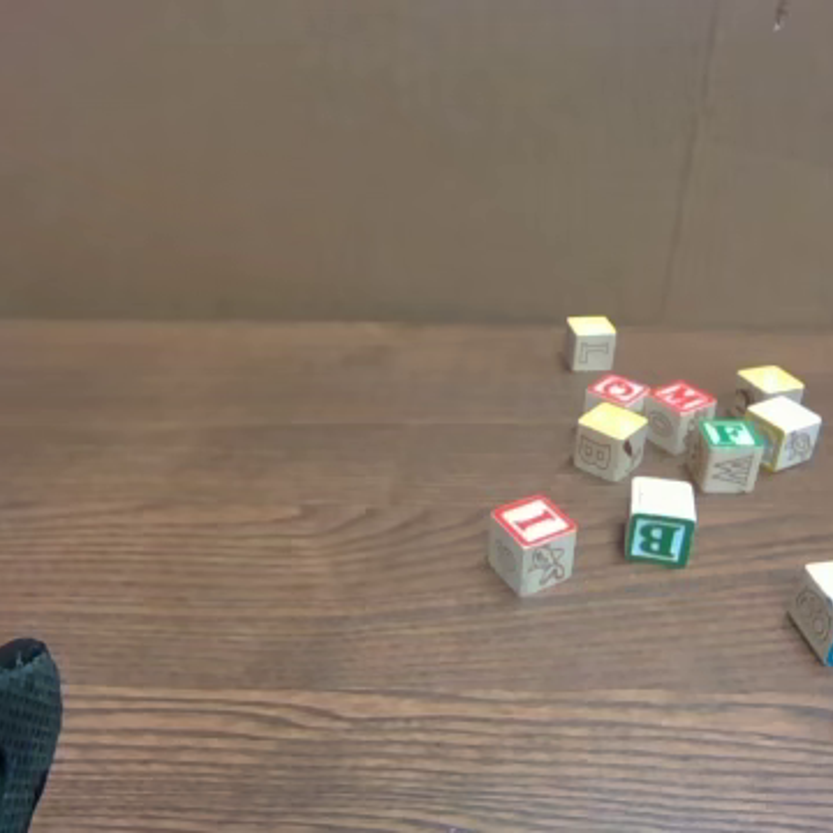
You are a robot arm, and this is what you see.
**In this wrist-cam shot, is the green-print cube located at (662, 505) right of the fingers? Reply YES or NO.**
YES

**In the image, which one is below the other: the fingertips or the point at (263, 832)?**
the point at (263, 832)

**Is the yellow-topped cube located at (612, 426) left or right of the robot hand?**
right

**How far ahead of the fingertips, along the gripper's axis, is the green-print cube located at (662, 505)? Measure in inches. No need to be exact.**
9 inches

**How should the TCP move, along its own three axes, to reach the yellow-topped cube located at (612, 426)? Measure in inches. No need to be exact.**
4 inches right, 5 inches down, 12 inches forward

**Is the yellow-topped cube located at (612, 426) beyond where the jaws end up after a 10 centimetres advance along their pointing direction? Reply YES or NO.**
YES

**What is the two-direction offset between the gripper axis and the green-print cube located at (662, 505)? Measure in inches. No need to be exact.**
4 inches right, 5 inches down

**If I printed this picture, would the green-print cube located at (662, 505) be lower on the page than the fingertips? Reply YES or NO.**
NO

